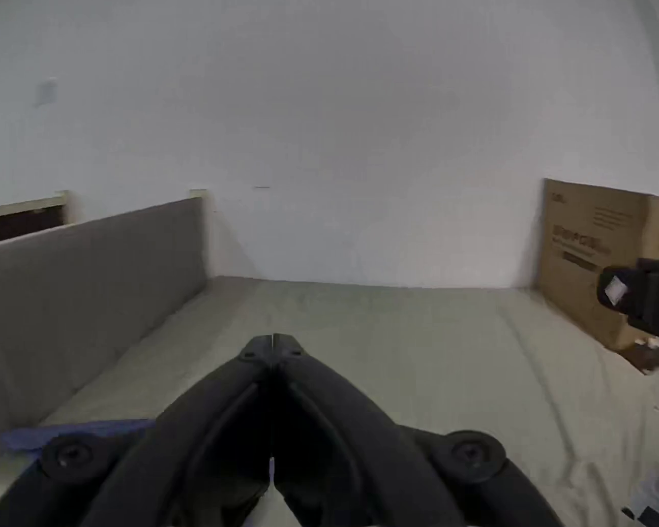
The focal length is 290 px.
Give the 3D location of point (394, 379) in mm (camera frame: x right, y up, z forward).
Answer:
(163, -281, 669)

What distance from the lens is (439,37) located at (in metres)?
0.918

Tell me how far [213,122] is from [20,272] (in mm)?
971

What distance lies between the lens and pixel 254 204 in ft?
3.788

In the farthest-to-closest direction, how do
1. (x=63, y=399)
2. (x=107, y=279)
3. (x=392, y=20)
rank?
(x=392, y=20) > (x=107, y=279) > (x=63, y=399)

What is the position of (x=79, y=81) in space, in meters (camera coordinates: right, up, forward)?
(-1.334, 0.970, 0.926)

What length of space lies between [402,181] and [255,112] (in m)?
0.659

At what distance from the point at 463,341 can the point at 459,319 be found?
14.2 centimetres

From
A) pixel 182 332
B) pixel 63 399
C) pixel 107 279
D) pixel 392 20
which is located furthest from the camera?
pixel 392 20

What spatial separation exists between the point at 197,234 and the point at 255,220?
0.833 ft

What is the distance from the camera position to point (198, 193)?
1.142 metres

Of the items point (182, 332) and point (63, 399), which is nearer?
point (63, 399)

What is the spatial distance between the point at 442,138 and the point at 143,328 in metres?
1.262

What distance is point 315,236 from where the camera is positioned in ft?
3.915

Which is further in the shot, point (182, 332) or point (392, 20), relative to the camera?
point (392, 20)

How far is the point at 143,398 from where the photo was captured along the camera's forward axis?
494mm

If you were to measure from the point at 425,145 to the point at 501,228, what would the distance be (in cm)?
51.0

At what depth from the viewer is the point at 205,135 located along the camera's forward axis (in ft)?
3.474

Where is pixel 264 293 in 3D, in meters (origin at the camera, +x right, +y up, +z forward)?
(-0.247, -0.121, 1.100)

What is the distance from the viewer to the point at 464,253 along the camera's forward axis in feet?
3.950

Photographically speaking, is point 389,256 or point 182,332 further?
point 389,256

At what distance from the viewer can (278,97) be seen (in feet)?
3.315

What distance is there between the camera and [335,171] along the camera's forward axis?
1108mm
